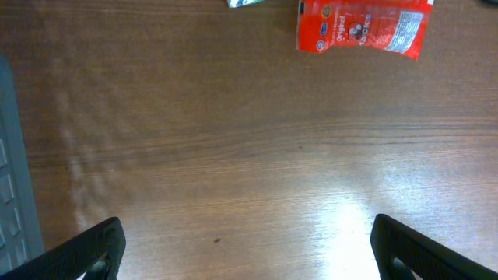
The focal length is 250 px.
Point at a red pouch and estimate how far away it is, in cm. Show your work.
Pixel: (383, 24)
Opposite edges: (298, 21), (425, 29)
Apparent span = √((425 - 298)² + (29 - 21)²) = 127 px
Real span ≈ 13.9 cm
Depth = focal length × real span / apparent span = 250 × 13.9 / 127 = 27.4 cm
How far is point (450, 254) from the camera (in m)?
0.064
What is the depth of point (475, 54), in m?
0.328
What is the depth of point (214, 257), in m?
0.351
